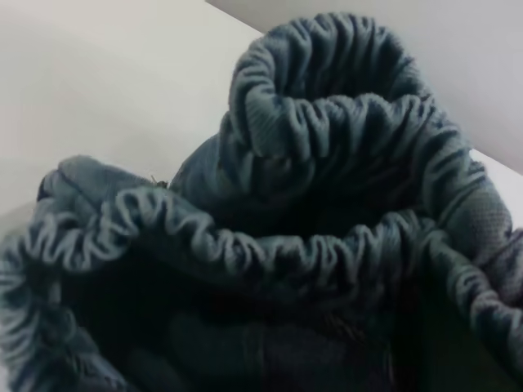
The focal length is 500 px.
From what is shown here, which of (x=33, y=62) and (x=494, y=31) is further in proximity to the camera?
(x=494, y=31)

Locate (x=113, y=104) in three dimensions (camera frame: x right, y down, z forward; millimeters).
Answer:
(-114, -72, 374)

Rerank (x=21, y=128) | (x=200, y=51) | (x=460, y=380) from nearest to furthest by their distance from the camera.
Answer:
(x=460, y=380)
(x=21, y=128)
(x=200, y=51)

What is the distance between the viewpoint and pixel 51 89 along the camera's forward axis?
1.147ft

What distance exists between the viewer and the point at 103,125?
363mm

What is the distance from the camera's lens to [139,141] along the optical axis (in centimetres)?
37.7

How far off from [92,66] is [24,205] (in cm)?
12.2

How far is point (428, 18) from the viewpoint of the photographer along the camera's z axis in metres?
0.556

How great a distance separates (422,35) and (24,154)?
0.449m

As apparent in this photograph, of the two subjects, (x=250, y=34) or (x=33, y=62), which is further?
(x=250, y=34)

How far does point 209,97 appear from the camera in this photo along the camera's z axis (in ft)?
1.434

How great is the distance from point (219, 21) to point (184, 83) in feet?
0.312

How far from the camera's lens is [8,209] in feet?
1.004

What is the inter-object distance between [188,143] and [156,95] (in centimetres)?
4.5

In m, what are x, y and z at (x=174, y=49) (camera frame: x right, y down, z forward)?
(-0.079, -0.132, 0.433)

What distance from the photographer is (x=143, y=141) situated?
1.246ft

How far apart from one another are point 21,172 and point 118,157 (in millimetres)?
65

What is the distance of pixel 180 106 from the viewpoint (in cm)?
41.3

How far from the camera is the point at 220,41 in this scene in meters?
0.471

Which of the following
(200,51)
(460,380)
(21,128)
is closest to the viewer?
(460,380)

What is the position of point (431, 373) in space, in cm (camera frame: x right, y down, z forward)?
(2.7, 2.8, 8.2)
